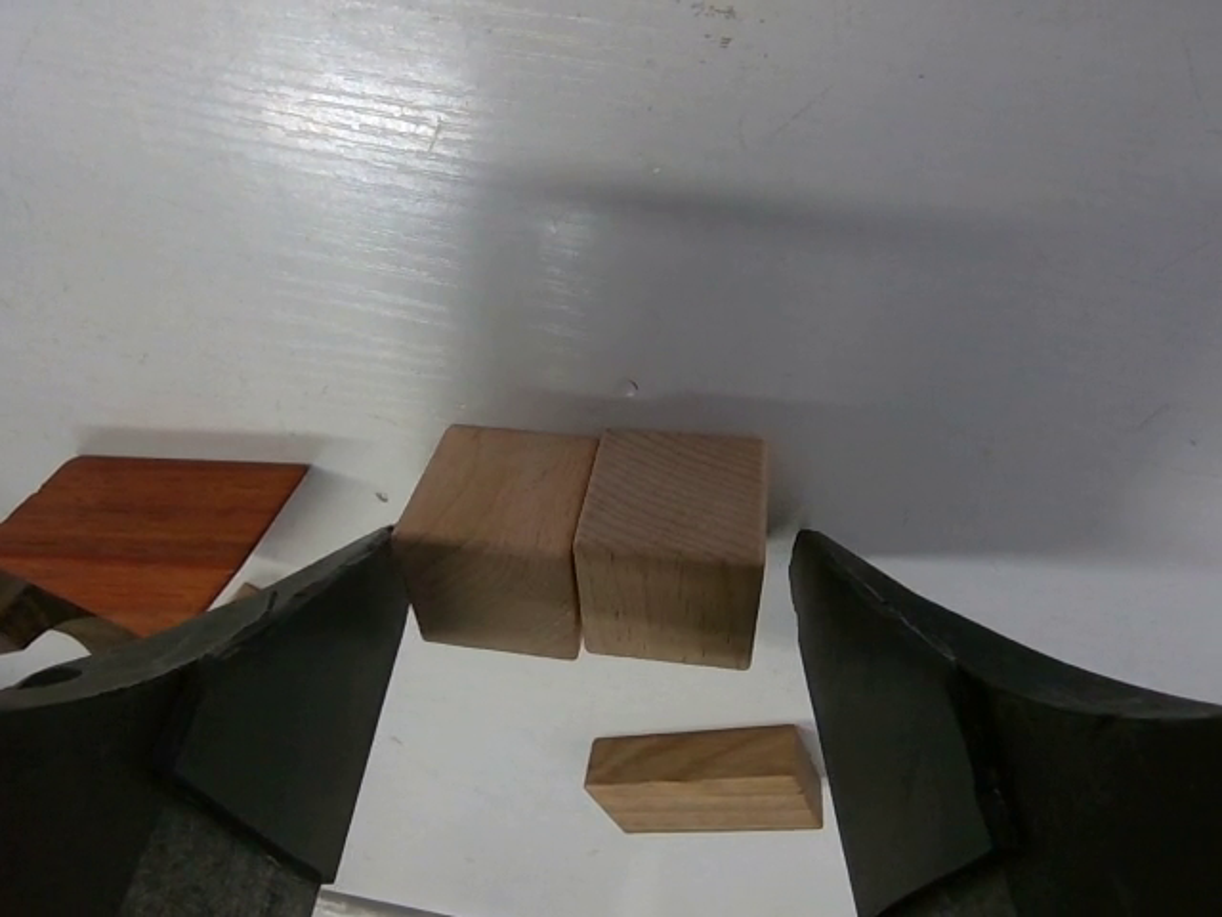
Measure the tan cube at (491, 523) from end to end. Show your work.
Physical size ≈ 4.0 cm
Edges: (481, 647), (500, 430)
Size in the image = √((500 − 481)² + (647 − 430)²) = 218 px
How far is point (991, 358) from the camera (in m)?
0.117
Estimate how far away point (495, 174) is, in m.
0.109
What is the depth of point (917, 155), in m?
0.099
